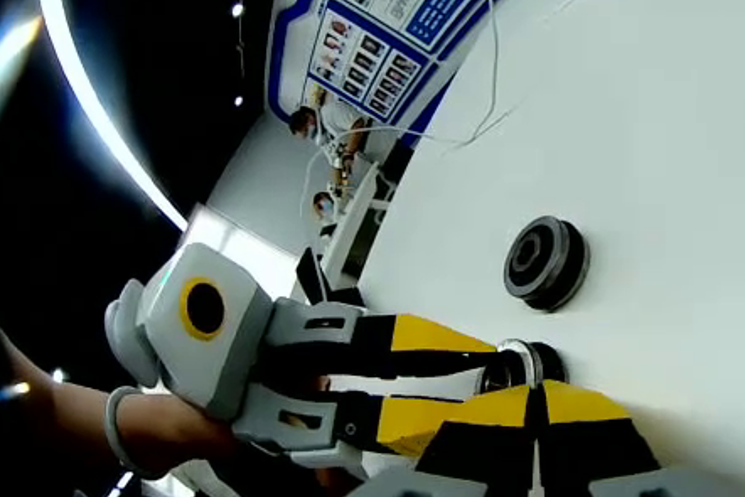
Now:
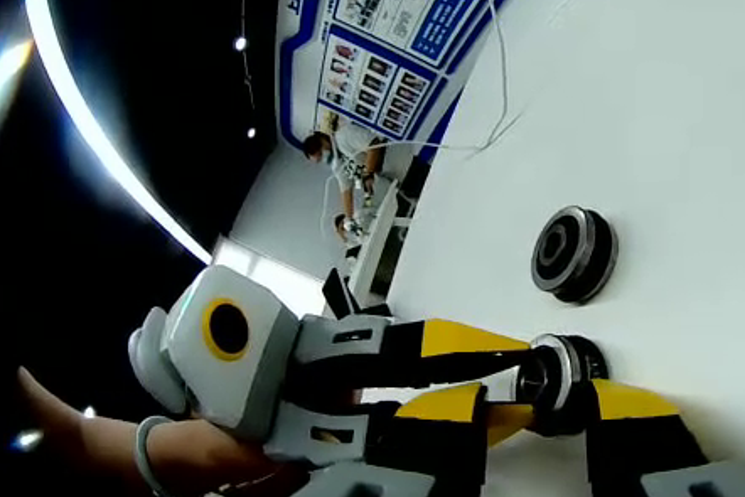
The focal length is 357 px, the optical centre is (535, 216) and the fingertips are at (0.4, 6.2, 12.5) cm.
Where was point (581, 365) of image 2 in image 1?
[543, 371]
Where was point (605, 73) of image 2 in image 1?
[595, 85]
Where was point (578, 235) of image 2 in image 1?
[552, 245]
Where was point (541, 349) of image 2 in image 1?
[507, 353]
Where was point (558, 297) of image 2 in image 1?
[529, 304]
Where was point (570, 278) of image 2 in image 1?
[541, 287]
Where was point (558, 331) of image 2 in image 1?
[525, 336]
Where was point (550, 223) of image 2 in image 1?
[525, 231]
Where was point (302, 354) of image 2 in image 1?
[274, 338]
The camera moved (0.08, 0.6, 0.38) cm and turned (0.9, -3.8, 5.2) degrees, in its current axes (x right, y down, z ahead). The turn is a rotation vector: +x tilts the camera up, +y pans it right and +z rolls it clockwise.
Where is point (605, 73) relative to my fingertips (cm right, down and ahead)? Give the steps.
Match in image 1: (595, 85)
Lens distortion: small
Corrected for the turn = (595, 85) rotated by (-0.9, 3.8, -5.2) degrees = (607, 84)
Shift in y = 84 − 73 = 11 px
Pixels from centre = 84 − 216 = -132 px
Depth = (focal length × move down − pixels from centre × move ahead) ÷ shift = (357 × 0.6 − (-132) × 0.38) ÷ 11 = (214.2 − (-50.16)) ÷ 11 = 264.36 ÷ 11 = 24.0 cm
Right of the camera ≈ 5.1 cm
Down from the camera ≈ -10.4 cm
From the fingertips = (right, down, depth) − fingertips = (5.1, -10.4, 24.0) − (0.4, 6.2, 12.5) = (4.7, -16.6, 11.5) cm
Would the fingertips close on that exact spot? no
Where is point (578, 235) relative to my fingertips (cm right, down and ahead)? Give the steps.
Match in image 1: (552, 245)
Lens distortion: small
Corrected for the turn = (552, 245) rotated by (-0.9, 3.8, -5.2) degrees = (579, 248)
Shift in y = 248 − 235 = 13 px
Pixels from centre = 248 − 216 = 32 px
Depth = (focal length × move down − pixels from centre × move ahead) ÷ shift = (357 × 0.6 − 32 × 0.38) ÷ 13 = (214.2 − 12.16) ÷ 13 = 202.04 ÷ 13 = 15.5 cm
Right of the camera = (x − centre x) × depth ÷ focal length = (578 − 535) × 15.5 ÷ 357 = 1.9 cm
Down from the camera = (y − centre y) × depth ÷ focal length = (235 − 216) × 15.5 ÷ 357 = 0.8 cm
From the fingertips = (right, down, depth) − fingertips = (1.9, 0.8, 15.5) − (0.4, 6.2, 12.5) = (1.5, -5.4, 3.0) cm
Would the fingertips close on that exact spot? no
